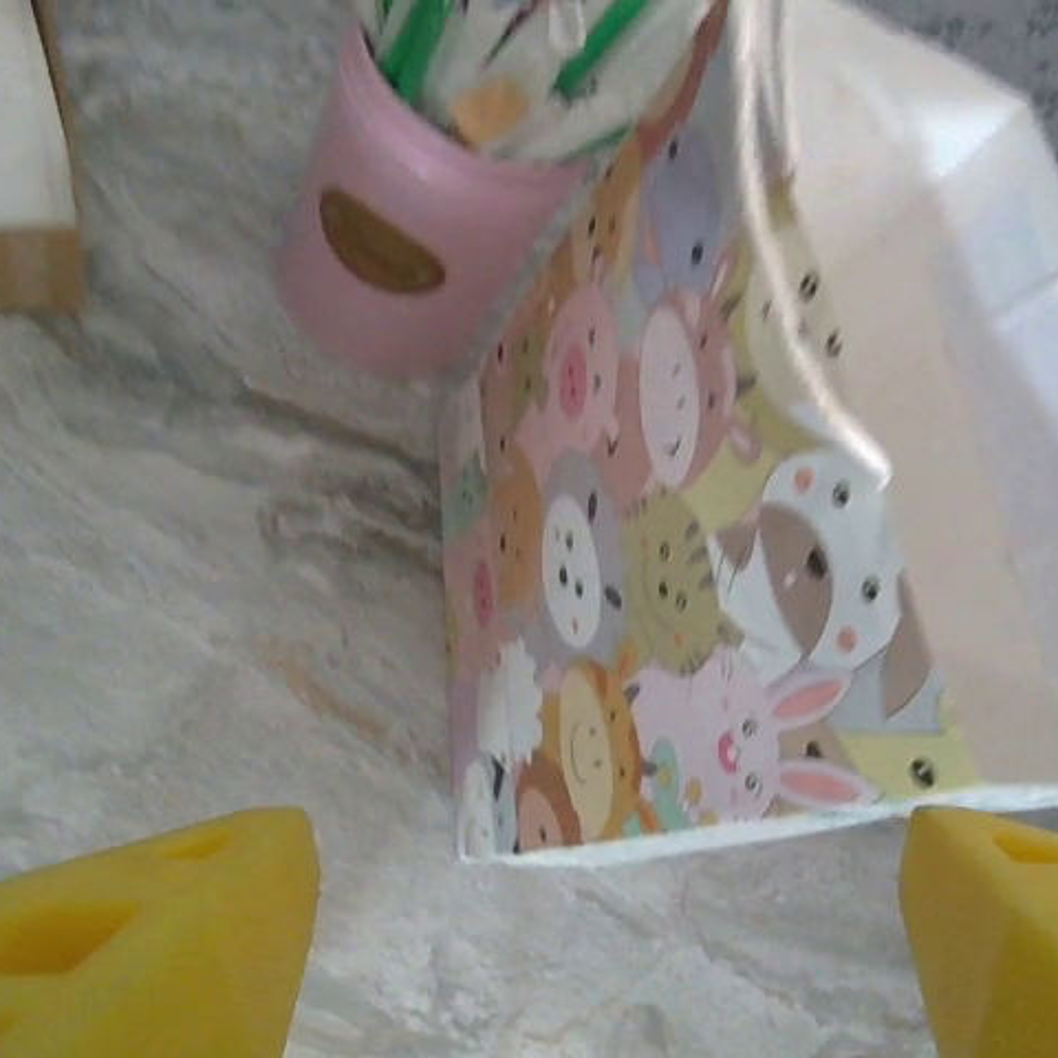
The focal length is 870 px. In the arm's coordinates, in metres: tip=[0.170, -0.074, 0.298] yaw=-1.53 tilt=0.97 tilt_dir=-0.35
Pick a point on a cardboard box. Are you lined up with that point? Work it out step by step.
Cardboard box: pixel (25, 270)
Spot straight below the gripper: (243, 900)
Offset right in the image ≈ -0.123 m
Offset up in the image ≈ 0.226 m
Image right, in the arm's axes = (cos(yaw), sin(yaw)) = (cos(-1.53), sin(-1.53)) = (0.041, -0.999)
Image up, in the arm's axes = (-sin(yaw), cos(yaw)) = (0.999, 0.041)
Move = offset right * image right + offset up * image up = -0.123 * (0.041, -0.999) + 0.226 * (0.999, 0.041) = (0.221, 0.132) m
New position = tip + move = (0.170, -0.074) + (0.221, 0.132) = (0.391, 0.058) m
Length of the move = sqrt(0.221^2 + 0.132^2) = 0.257 m
Lined up (within 0.02 m)? 0.257 >= 0.02, so no
